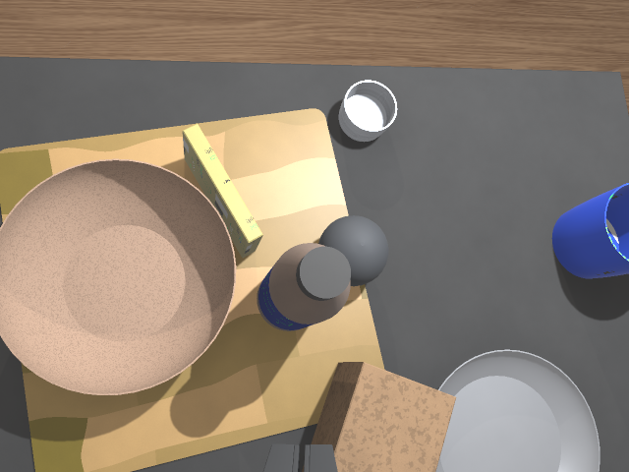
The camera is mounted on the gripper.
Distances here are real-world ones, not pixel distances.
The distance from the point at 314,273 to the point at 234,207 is 0.11 m.
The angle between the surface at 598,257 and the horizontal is 89 deg.
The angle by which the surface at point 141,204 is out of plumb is 49 deg.
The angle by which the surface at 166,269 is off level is 0 deg.
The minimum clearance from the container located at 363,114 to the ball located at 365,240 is 0.08 m.
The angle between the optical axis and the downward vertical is 16 deg.
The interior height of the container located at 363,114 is 0.02 m.
